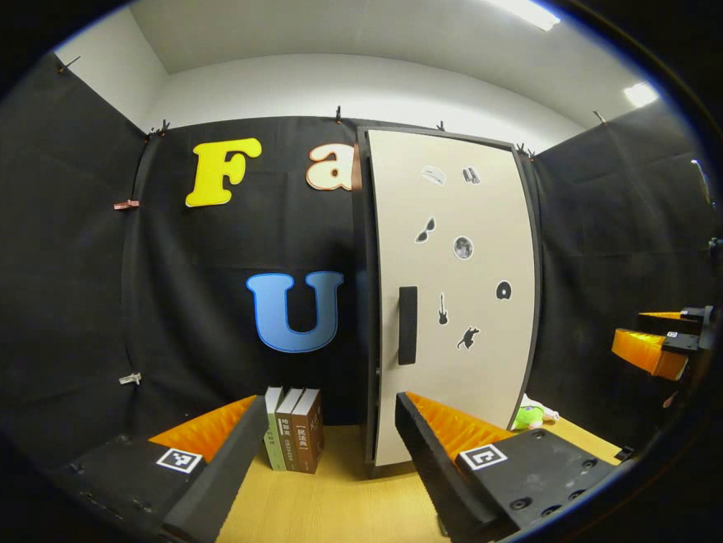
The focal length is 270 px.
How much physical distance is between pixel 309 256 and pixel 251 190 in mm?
361

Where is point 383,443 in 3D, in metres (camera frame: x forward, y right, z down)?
(0.441, 0.061, 0.408)

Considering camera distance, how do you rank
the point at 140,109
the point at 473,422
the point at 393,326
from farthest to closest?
1. the point at 140,109
2. the point at 393,326
3. the point at 473,422

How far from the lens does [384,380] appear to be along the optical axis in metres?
0.440

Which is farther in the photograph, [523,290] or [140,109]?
[140,109]

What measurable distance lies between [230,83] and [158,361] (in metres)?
1.511

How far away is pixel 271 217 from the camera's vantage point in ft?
2.919

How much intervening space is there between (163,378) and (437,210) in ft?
3.453

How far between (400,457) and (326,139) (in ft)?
4.023

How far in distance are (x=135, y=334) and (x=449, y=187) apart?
1.068 metres

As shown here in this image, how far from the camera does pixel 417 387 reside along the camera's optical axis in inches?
17.61

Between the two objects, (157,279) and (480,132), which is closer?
(157,279)

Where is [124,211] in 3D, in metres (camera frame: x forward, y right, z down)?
(0.658, -0.873, -0.264)

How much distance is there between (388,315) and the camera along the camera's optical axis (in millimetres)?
443

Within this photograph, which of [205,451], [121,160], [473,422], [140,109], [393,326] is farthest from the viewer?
[140,109]

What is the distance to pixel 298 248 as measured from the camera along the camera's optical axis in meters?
0.905

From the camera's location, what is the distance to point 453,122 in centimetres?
109.6

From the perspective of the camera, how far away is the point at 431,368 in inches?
17.78

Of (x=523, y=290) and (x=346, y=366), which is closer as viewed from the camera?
(x=523, y=290)

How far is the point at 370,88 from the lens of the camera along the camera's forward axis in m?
1.022

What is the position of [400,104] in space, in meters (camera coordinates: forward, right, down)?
(1.044, 0.226, -0.925)

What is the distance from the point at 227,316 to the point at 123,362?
0.457 m

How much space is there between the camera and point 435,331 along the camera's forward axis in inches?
17.86
